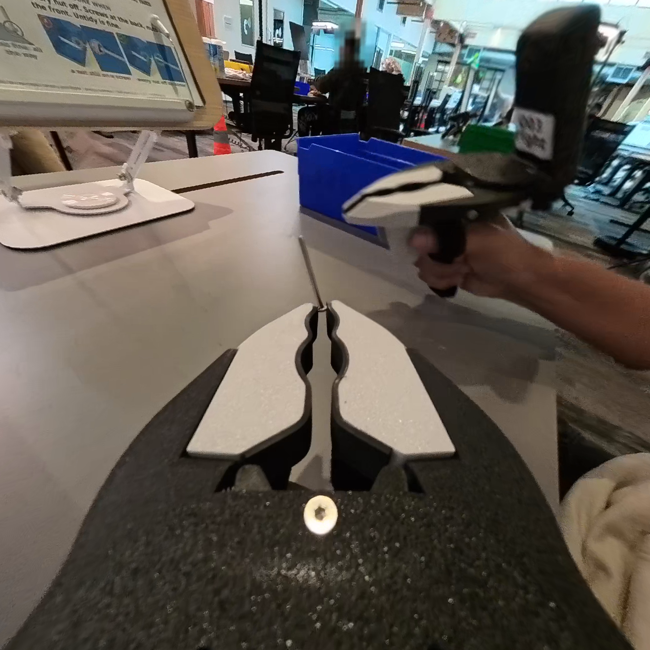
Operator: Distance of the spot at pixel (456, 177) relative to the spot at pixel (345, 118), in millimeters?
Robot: Approx. 3944 mm.
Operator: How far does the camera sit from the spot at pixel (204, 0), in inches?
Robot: Approx. 161.9 in.
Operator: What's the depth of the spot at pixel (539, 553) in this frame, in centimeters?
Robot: Approx. 4.8 cm.
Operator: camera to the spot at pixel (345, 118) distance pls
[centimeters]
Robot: Approx. 334.9 cm.
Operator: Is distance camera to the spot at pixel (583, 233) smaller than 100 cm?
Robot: No.
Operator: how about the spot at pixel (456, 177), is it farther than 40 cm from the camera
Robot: No.
